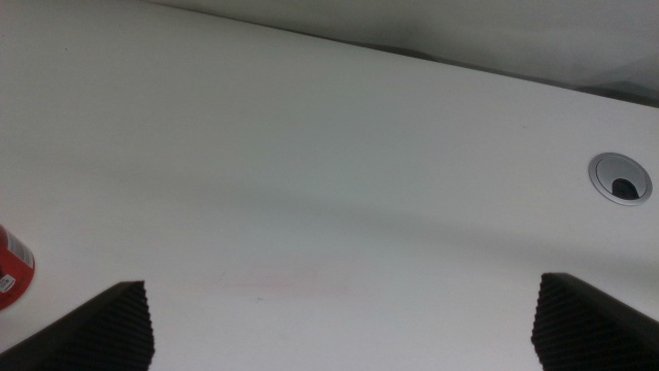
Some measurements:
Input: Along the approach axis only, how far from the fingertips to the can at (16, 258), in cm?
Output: Around 18.3 cm.
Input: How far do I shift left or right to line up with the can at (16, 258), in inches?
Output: Left by 8.7 in.
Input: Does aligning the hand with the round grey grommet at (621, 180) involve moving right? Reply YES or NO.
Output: YES.
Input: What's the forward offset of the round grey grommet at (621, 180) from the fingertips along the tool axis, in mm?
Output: Around 297 mm.
